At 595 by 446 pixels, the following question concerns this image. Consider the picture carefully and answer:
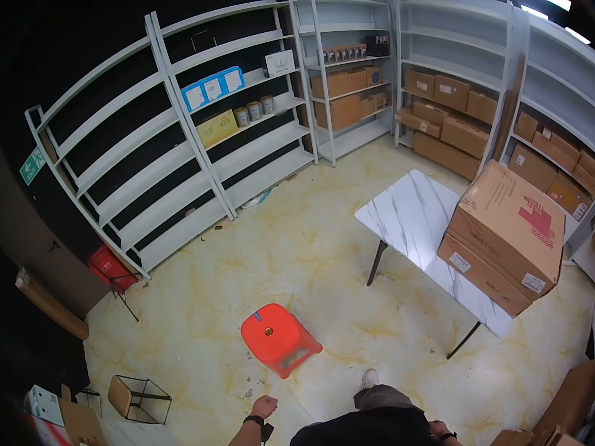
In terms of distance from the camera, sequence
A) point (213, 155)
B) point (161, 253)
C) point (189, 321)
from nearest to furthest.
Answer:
point (189, 321) < point (213, 155) < point (161, 253)

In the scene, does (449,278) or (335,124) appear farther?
(335,124)

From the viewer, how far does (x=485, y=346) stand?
3.374 feet

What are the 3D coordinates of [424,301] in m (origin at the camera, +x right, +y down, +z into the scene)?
(0.959, 0.602, 1.476)

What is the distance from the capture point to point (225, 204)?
224.7 centimetres

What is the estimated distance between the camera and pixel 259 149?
234.0cm

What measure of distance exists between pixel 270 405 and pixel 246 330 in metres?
0.589

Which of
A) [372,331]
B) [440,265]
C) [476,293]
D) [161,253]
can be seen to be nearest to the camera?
[476,293]

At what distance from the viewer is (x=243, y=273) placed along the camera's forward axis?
192.2 cm

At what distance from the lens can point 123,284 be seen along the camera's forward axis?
6.187 ft

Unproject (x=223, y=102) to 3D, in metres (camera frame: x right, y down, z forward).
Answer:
(-0.642, -1.015, 1.669)

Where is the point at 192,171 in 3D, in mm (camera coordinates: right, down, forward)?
(-1042, -505, 2041)

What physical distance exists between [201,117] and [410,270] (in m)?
2.107

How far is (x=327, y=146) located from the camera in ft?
8.625

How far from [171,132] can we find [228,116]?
590 millimetres

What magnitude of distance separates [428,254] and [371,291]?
2.629ft

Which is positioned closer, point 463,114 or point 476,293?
point 476,293

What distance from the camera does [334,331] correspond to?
1493mm

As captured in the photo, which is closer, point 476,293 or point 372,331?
point 476,293

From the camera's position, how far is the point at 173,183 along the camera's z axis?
1.933 meters

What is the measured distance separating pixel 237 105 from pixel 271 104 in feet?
1.343

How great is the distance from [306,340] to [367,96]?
9.361 feet

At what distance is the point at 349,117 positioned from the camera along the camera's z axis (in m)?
2.424
